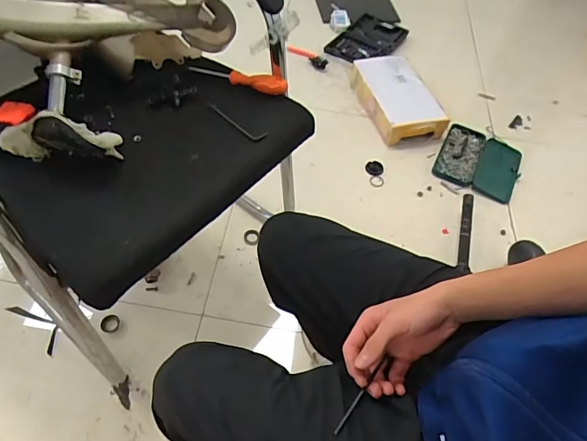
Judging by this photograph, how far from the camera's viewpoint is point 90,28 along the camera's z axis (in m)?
0.632

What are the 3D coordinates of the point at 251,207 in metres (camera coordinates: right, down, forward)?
(-0.114, -0.036, 1.165)

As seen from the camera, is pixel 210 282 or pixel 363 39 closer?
pixel 210 282

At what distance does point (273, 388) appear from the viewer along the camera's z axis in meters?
0.446

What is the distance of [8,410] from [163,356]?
1.016 ft

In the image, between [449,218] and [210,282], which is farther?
[449,218]

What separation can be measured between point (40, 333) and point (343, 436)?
0.797 m

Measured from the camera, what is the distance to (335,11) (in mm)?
1754

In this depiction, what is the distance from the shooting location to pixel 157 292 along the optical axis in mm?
1029

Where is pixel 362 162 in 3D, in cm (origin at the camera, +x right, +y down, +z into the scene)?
(21.2, -18.0, 133.3)

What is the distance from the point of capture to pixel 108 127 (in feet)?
2.304

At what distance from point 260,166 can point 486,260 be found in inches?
29.49

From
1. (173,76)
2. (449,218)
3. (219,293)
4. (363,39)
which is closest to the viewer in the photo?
(173,76)

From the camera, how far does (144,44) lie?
2.587ft

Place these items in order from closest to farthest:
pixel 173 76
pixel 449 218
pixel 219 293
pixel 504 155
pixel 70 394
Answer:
pixel 173 76 < pixel 70 394 < pixel 219 293 < pixel 449 218 < pixel 504 155

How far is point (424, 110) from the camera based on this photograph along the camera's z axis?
138.8 cm

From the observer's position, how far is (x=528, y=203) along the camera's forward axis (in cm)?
131.0

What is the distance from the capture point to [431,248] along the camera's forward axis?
1208mm

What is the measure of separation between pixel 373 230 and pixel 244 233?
0.368 metres

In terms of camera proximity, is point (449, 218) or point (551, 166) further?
point (551, 166)

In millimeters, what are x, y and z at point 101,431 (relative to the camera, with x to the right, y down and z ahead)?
(-381, 417, 838)

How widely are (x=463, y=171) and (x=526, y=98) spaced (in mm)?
533

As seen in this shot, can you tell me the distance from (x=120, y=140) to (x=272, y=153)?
0.790ft
